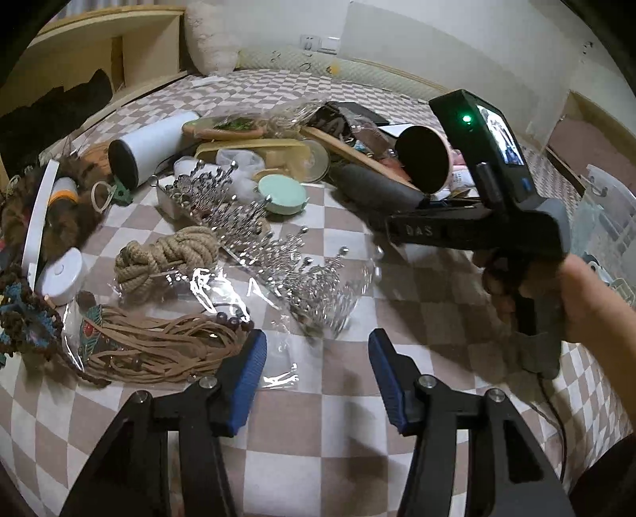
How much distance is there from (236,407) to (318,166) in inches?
10.52

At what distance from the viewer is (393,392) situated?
0.264ft

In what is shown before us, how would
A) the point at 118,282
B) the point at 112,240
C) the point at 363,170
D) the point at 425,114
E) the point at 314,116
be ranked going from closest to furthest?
the point at 118,282 < the point at 112,240 < the point at 363,170 < the point at 314,116 < the point at 425,114

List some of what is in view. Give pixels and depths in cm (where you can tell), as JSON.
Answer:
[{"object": "bagged brown cord tassel", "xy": [159, 350]}, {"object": "silver tiara", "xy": [278, 255], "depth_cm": 18.9}, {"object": "brown-and-white checkered cover", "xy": [326, 402], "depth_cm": 12.8}]

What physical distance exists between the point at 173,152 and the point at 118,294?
0.180m

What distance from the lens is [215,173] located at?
0.601ft

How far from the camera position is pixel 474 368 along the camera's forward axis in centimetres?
15.0

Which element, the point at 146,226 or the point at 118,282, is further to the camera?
the point at 146,226

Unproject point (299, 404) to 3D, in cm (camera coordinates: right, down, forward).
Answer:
(-0.9, 7.5, 12.5)

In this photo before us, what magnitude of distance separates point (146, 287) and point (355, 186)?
219 mm

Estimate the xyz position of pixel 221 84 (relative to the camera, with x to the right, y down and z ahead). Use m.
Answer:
(-0.270, -0.540, 0.505)

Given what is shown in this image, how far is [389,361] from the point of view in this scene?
0.094 m

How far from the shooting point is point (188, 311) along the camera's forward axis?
0.147 meters

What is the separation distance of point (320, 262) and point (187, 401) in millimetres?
152

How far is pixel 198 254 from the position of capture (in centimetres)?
14.6

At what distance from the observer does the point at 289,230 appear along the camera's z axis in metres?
0.223

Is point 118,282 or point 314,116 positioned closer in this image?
point 118,282

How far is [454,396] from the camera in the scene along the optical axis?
0.069m
